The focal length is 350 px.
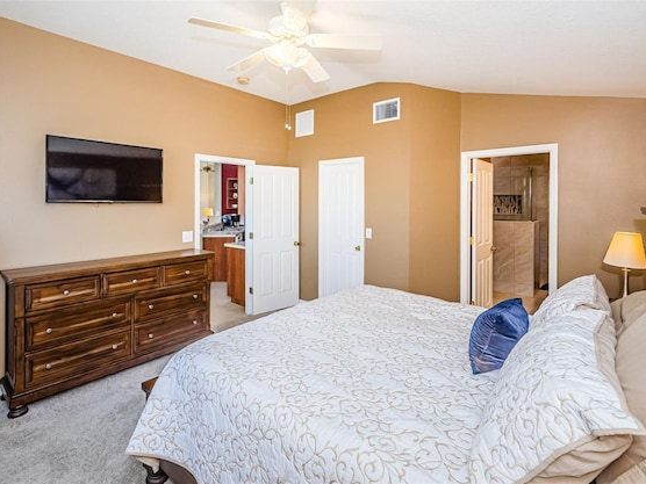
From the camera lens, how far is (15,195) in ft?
9.21

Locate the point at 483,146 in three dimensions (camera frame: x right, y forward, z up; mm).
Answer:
(1881, 4181, 1117)

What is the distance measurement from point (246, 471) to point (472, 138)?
4.17 metres

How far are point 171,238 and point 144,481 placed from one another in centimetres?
256

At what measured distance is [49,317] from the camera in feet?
8.52

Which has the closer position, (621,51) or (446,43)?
(621,51)

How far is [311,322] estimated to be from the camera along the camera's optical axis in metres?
2.24

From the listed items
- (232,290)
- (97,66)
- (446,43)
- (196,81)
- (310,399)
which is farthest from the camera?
(232,290)

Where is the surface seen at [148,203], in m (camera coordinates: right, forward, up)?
(-1.86, 3.68, 0.41)

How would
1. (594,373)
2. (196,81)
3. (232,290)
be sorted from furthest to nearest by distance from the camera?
(232,290) → (196,81) → (594,373)

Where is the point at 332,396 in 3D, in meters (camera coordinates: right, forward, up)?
(0.04, 1.36, -0.60)

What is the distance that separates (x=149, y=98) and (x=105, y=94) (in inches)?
17.0

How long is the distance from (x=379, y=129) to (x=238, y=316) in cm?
303

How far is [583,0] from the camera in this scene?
6.01ft

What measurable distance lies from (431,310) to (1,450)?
2854 millimetres

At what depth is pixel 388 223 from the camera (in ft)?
14.0

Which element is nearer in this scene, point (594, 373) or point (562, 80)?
point (594, 373)

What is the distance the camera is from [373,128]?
14.3 feet

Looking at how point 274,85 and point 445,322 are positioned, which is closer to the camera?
point 445,322

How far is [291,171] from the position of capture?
5.04m

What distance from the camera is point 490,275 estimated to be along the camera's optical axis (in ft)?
16.3

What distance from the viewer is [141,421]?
1663 mm

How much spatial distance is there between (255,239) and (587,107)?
12.8 ft
